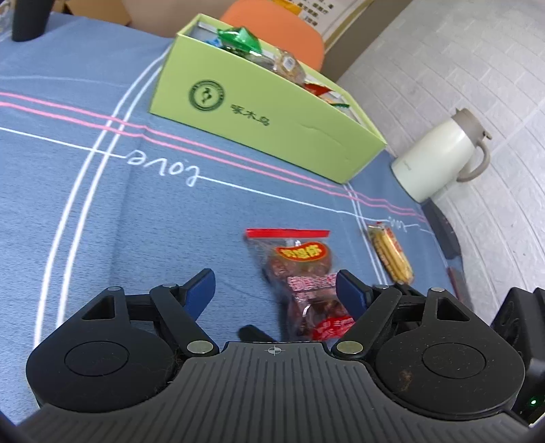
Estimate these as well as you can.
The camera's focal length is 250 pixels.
Prompt: Say the depth of the white thermos jug at column 439, row 157. Tell me briefly.
Response: Maybe 19.4in.

Prompt: What's the distance to the biscuit packet at column 391, row 254 from the camera position? Tell me briefly.
Response: 11.6in, roughly.

Prompt: Given the point at column 269, row 367 and the green box at column 259, row 112, return the one farther from the camera. Tell me briefly.
Response: The green box at column 259, row 112 is the more distant one.

Prompt: What's the depth to the point at column 327, row 178? Tell me briefly.
Response: Maybe 13.8in.

